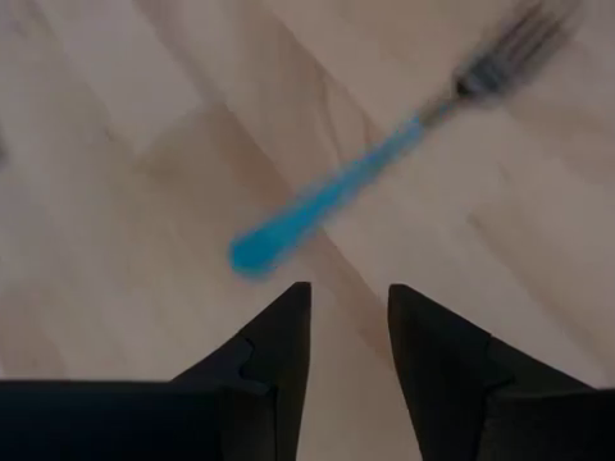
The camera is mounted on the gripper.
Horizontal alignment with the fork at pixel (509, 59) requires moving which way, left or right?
right
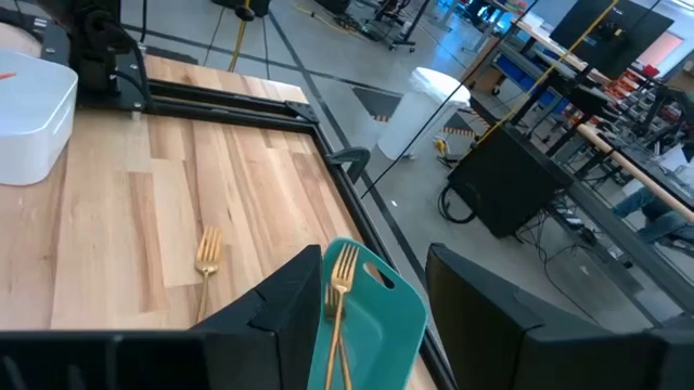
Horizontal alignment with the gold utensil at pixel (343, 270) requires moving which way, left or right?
left
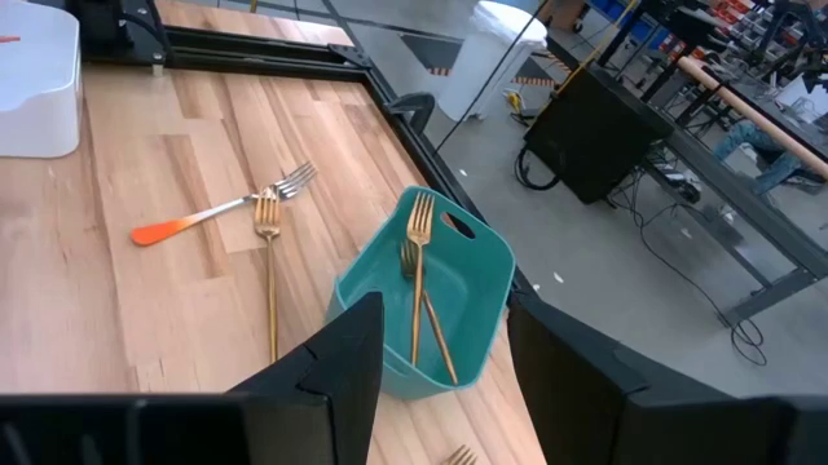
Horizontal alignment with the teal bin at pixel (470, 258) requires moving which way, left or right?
right
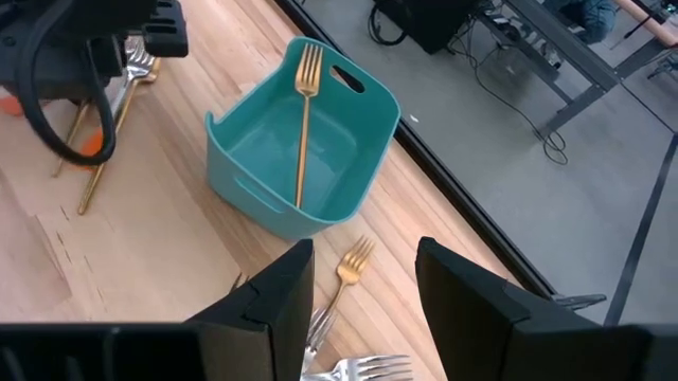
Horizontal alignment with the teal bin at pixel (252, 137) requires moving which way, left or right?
left
